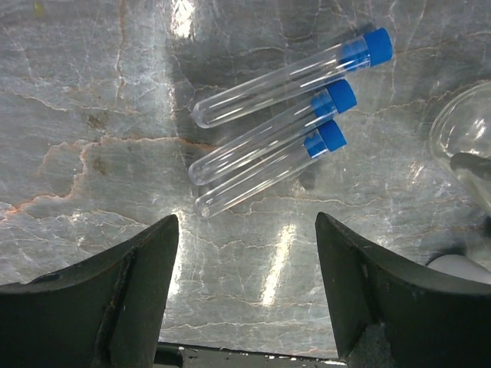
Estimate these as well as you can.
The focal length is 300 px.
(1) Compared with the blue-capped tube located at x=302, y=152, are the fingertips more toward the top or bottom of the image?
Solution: The fingertips are nearer the bottom of the image than the blue-capped tube located at x=302, y=152.
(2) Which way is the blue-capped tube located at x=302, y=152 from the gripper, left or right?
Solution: Right.
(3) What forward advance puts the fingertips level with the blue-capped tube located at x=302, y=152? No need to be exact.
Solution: 3cm more.
